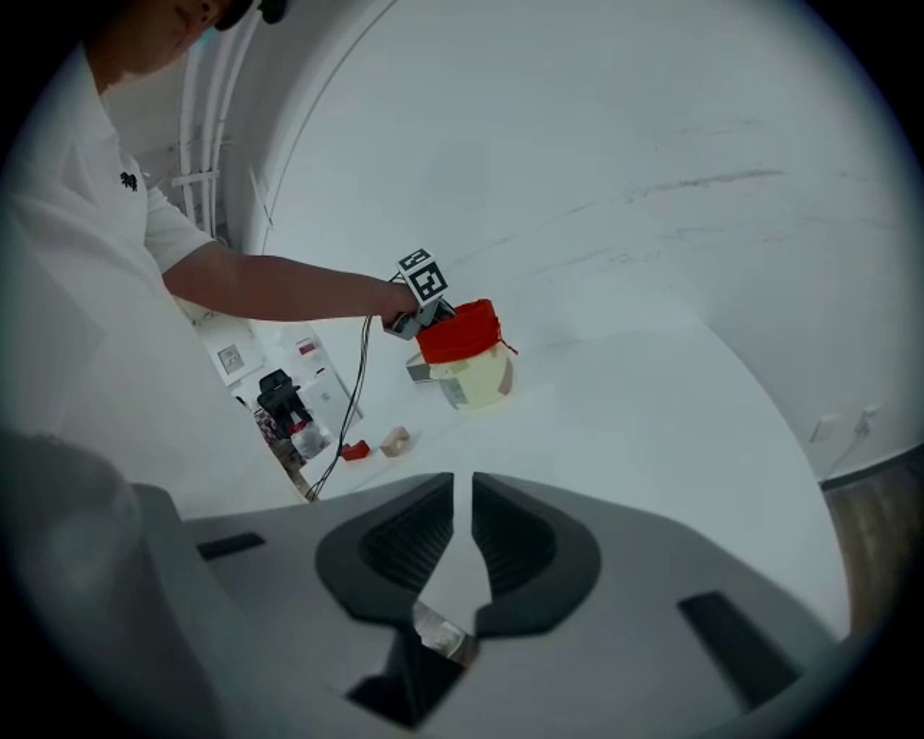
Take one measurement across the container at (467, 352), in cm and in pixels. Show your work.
True span ≈ 17.5 cm
Edge pixels: (451, 320), (491, 401)
Span in pixels = √((491 - 451)² + (401 - 320)²) = 90 px
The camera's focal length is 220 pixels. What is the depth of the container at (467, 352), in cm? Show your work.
Distance = focal length · true span / span in pixels = 220 · 17.5 / 90 = 42.8 cm
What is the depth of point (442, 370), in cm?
42.2
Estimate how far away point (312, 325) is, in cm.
141.1
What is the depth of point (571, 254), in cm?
43.6
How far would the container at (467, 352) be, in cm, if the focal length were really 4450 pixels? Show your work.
Distance = focal length · true span / span in pixels = 4450 · 17.5 / 90 = 865.3 cm
